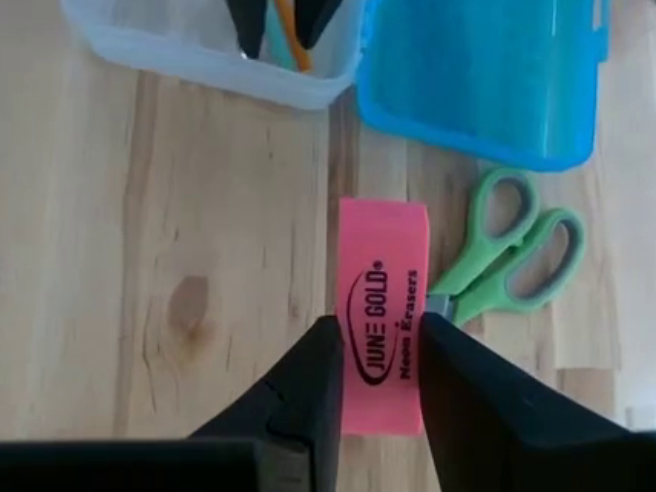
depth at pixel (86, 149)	9.3 inches
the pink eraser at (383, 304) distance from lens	3.9 inches
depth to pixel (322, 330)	3.8 inches
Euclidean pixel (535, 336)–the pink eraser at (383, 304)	8.1 inches
